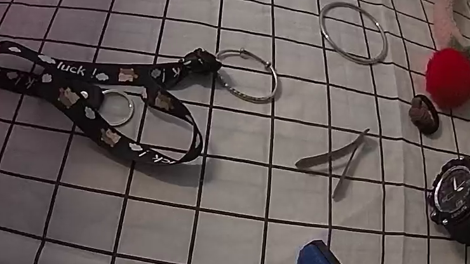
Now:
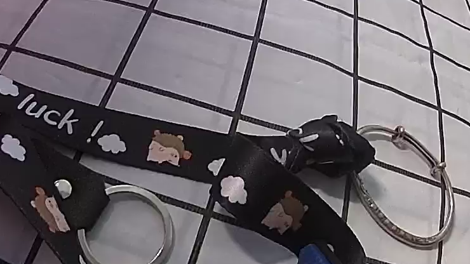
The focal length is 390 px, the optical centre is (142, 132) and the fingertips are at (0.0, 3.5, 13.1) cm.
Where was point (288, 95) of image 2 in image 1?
[180, 42]
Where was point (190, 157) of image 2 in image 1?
[137, 77]
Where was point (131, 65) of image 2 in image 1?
[104, 40]
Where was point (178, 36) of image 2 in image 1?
[125, 23]
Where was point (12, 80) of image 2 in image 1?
[50, 57]
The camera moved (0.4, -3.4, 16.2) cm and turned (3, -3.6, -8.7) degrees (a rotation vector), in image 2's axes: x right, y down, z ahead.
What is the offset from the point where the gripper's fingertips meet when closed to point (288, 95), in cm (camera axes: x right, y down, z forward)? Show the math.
Match in image 1: (180, 42)
Lens distortion: small
Without the rotation = (180, 42) rotated by (-3, 3.6, 8.7) degrees = (216, 71)
Shift in x = 216 - 288 = -72 px
Pixels from centre = 216 - 142 = 74 px
Depth = (focal length × move right - pixels from centre × move ahead) / shift = (390 × 0.4 - 74 × 16.2) / (-72) = (156 - 1198.8) / (-72) = -1042.8 / (-72) = 14.5 cm
Right of the camera ≈ 5.7 cm
Down from the camera ≈ -1.5 cm
From the fingertips = (right, down, depth) - fingertips = (5.7, -1.5, 14.5) - (0.0, 3.5, 13.1) = (5.7, -5.0, 1.4) cm
Would closing now pinch that exact spot? no
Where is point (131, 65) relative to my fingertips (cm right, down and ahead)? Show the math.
Match in image 1: (104, 40)
Lens distortion: too large to triangulate
Depth by eye ≈ 14.6 cm
Right of the camera = (x - centre x) × depth / focal length = (131 - 142) × 14.6 / 390 = -0.4 cm
Down from the camera = (y - centre y) × depth / focal length = (65 - 132) × 14.6 / 390 = -2.5 cm
From the fingertips = (right, down, depth) - fingertips = (-0.4, -2.5, 14.6) - (0.0, 3.5, 13.1) = (-0.4, -6.0, 1.5) cm
Would closing now pinch that exact spot? no
